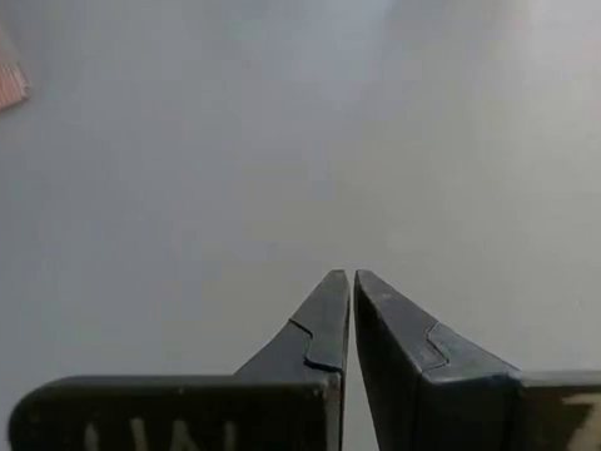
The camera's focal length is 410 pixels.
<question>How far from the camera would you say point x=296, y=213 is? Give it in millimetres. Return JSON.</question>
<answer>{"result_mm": 234}</answer>
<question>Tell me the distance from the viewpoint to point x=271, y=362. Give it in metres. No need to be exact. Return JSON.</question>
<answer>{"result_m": 0.06}</answer>
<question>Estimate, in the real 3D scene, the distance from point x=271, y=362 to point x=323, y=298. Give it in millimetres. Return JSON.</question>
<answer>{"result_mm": 26}</answer>
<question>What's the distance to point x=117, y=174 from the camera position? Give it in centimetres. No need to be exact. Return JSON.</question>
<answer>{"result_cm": 25}</answer>
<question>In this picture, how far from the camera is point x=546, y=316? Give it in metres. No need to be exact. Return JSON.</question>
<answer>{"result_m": 0.20}</answer>
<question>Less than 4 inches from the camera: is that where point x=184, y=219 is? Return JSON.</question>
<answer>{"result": false}</answer>
